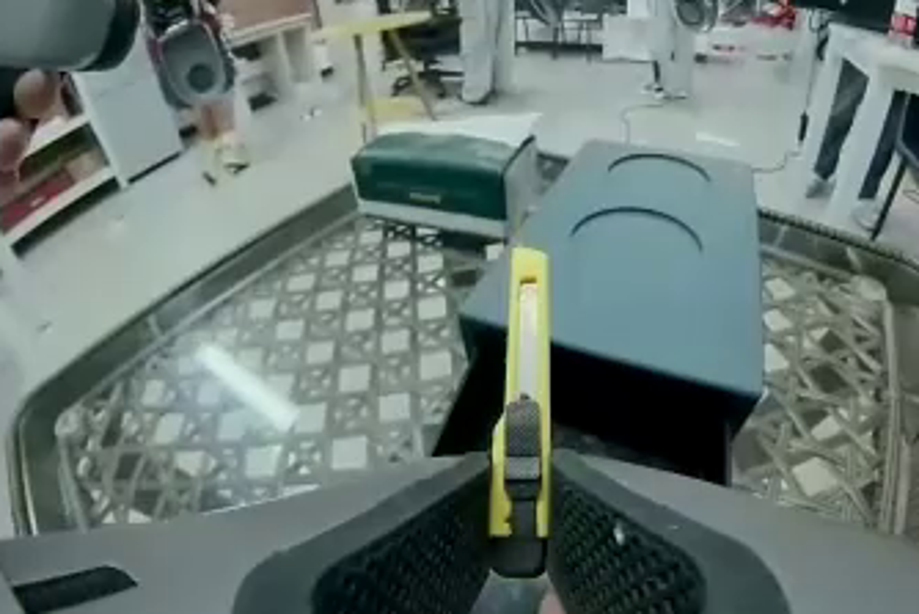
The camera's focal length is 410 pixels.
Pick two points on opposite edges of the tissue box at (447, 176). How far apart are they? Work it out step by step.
Actual span ≈ 10.7 cm
Opposite edges: (447, 119), (447, 232)
Apparent span = 232 - 119 = 113 px
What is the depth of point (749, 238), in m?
0.244
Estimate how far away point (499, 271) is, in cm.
23.5
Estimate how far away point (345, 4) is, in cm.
381.2
